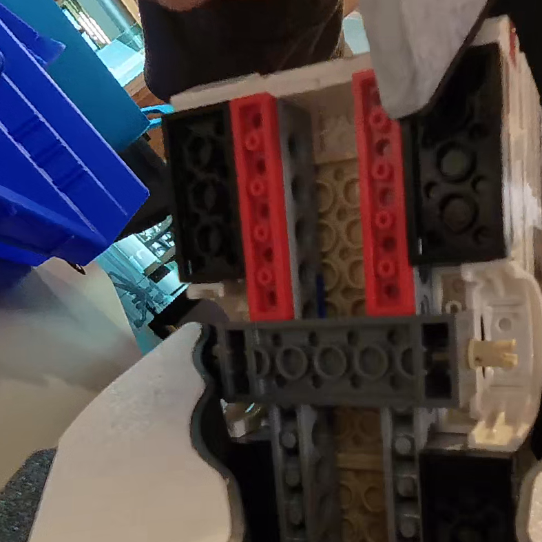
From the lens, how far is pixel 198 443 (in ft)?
0.293

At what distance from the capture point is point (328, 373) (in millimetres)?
97

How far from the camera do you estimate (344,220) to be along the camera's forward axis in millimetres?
105

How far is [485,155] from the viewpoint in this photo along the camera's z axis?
87 millimetres

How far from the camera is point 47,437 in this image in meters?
0.279

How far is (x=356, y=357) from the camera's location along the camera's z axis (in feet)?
0.305
